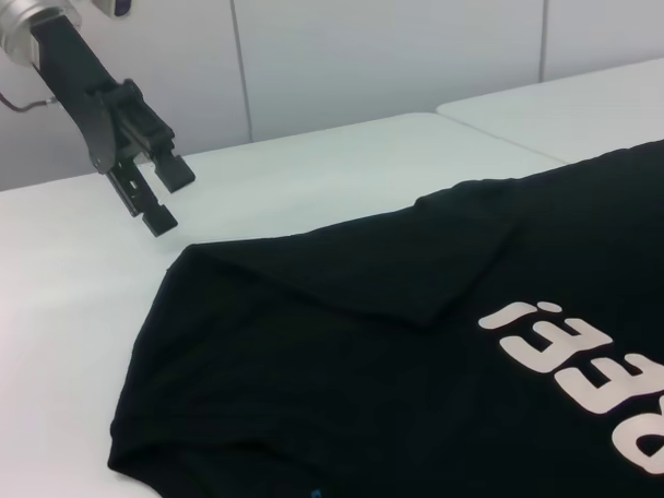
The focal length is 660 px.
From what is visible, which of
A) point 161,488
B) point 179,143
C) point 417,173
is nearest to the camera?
point 161,488

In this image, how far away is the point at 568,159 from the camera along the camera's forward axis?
60.8 centimetres

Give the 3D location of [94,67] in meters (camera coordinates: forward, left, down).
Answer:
(0.429, 0.152, -0.117)

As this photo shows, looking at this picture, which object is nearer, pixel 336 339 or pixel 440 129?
pixel 336 339

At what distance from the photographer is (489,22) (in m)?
0.83

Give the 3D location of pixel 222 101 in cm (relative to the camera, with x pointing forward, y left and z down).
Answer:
(77.9, 12.9, -17.4)

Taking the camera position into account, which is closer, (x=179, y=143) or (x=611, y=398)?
(x=611, y=398)

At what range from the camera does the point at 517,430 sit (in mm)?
301

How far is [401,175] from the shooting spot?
610mm

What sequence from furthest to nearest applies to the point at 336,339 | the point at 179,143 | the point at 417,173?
the point at 179,143 → the point at 417,173 → the point at 336,339

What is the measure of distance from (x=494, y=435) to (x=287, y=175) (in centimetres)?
39.0

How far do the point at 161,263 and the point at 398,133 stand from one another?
1.119 feet

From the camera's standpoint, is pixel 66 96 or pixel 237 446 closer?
pixel 237 446

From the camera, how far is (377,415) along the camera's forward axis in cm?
31.6

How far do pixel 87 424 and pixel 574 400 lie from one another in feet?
0.78

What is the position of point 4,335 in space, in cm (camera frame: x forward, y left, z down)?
(41.5, 20.3, 5.4)

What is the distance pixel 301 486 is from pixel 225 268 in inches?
8.15

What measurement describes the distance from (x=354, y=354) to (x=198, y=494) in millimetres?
116

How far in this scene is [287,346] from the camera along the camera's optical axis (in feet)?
1.22

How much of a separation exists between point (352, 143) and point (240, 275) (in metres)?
0.30

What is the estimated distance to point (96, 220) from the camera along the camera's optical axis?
1.883 ft

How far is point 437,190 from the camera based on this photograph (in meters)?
0.57

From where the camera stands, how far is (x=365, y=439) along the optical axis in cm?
30.2
